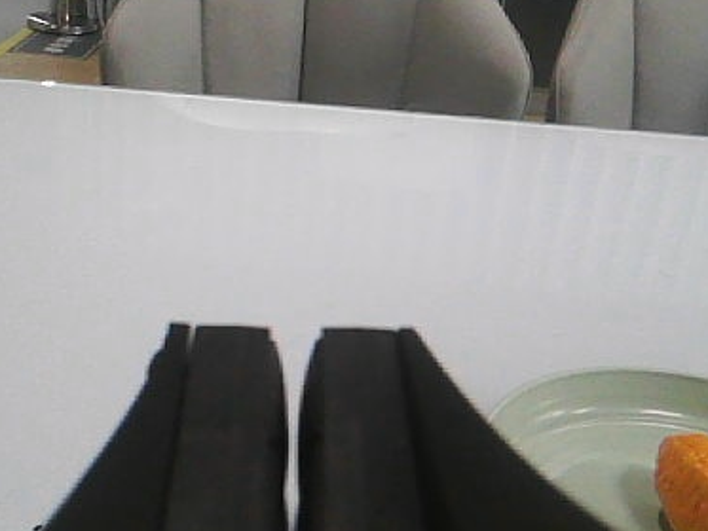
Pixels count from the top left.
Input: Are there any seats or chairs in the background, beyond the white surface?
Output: Yes, grey padded seat backs can be seen there.
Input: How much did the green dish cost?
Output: The photo can't tell us that.
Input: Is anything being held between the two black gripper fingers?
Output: No, the gap is empty.
Input: If I'm looking through this camera, how far away is the surface at (333, 226)? Tell me briefly.
Output: Its depth is about 63.4 centimetres.
